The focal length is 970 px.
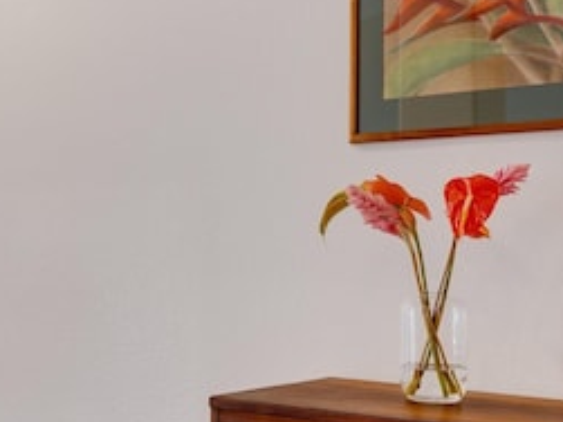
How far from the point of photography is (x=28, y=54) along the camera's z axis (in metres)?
2.84

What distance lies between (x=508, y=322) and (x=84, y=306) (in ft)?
3.88

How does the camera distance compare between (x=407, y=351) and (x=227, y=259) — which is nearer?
(x=407, y=351)

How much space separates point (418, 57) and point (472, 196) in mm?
485

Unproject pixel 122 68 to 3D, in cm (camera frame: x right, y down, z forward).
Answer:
(-44, -39, 263)

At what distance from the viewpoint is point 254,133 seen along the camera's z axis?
2393mm

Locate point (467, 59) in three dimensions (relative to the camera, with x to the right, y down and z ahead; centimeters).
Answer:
(38, -31, 211)

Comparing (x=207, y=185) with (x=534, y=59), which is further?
(x=207, y=185)

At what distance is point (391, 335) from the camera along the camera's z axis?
2168 mm

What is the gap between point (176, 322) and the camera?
2.49 meters

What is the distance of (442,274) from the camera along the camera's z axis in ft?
6.86

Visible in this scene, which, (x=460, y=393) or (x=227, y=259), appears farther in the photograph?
(x=227, y=259)

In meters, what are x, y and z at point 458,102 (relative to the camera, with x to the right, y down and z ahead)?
(0.37, -0.23, 2.12)

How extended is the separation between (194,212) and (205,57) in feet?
1.30

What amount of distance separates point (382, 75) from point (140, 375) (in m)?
1.01

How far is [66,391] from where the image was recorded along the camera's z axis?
2687mm

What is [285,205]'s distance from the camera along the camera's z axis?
2.34 metres

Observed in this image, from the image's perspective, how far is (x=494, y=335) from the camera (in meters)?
2.06

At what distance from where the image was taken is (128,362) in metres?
2.57

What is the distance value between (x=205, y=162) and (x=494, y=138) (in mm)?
737

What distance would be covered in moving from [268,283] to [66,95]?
0.87 meters
